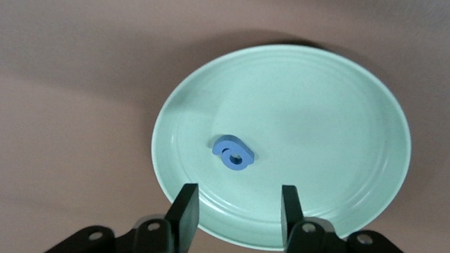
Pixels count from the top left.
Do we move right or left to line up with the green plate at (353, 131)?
Right.
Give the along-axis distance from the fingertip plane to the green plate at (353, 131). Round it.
Looks like 4 in.
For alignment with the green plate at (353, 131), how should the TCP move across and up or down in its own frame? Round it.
It's 3 in right and 1 in up.
